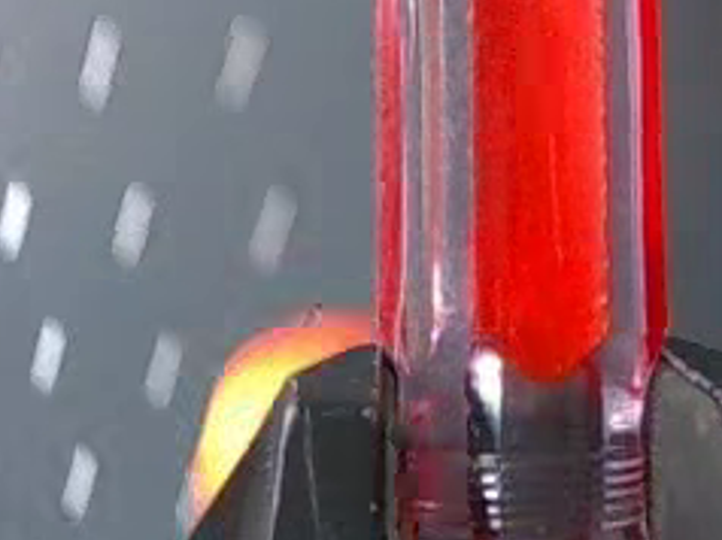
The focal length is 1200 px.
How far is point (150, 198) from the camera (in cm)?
18.0
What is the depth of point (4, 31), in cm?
18.1
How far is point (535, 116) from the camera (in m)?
0.088
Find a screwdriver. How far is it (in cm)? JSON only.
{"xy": [523, 247], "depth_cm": 8.9}
